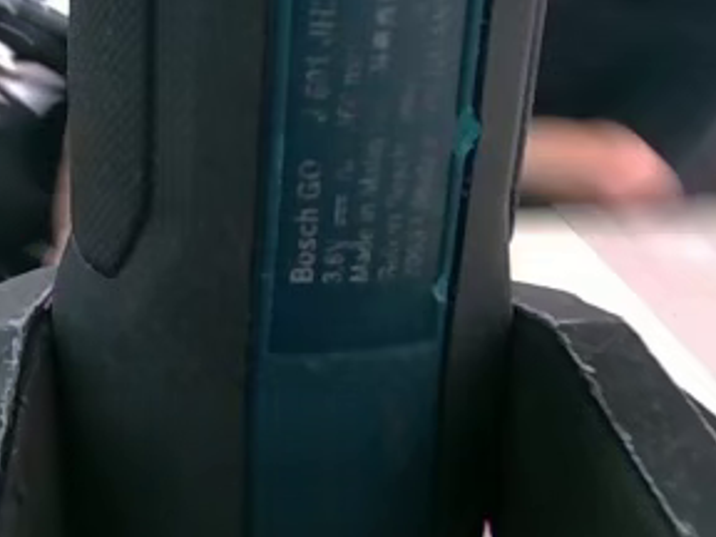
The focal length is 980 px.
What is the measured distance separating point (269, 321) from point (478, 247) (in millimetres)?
16

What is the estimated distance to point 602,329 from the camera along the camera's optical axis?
79 millimetres

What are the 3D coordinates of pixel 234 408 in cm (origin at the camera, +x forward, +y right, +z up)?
(7.1, -0.9, -1.0)

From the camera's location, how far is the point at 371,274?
6.8 centimetres

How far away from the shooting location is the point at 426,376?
0.242 feet

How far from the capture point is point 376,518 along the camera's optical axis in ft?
0.26

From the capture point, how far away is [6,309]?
7.9 centimetres

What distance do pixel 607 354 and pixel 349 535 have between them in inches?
0.93

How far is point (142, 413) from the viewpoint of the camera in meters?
0.07

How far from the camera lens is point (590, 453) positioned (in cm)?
7.1

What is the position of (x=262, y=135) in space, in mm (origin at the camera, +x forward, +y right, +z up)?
(63, -6, 9)

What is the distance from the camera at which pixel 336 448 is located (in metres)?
0.07

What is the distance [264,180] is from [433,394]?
2.2cm

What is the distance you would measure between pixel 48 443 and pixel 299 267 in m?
0.03

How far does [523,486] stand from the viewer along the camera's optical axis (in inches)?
3.26

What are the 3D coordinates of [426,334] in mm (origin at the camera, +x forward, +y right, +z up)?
(72, 5, -5)
